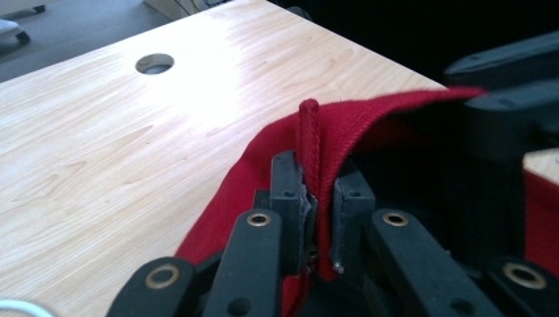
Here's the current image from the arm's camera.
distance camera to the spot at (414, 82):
379 mm
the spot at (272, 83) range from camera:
362 mm
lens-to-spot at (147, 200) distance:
251 mm
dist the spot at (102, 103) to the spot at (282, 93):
210 mm
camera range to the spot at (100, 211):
242 mm
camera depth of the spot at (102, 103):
328 mm
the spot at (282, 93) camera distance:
352 mm
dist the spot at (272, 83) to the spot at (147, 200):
203 mm
